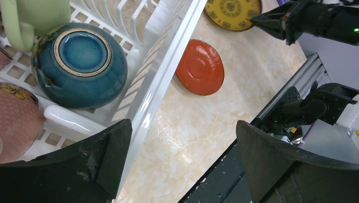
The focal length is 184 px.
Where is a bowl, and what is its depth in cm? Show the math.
Location: (80, 63)
Edge pixels: (74, 108), (84, 24)
Span in pixels = sqrt((84 - 74)^2 + (108 - 24)^2) = 85 px
Real span ≈ 10.7 cm
Depth = focal length * real span / span in pixels = 184 * 10.7 / 85 = 23.2 cm
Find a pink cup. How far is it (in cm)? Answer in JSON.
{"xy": [17, 122], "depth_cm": 14.8}
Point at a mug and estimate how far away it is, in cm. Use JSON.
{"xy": [34, 19], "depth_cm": 21.6}
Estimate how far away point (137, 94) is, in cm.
19.9
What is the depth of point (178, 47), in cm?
19.7
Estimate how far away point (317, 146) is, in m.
0.540
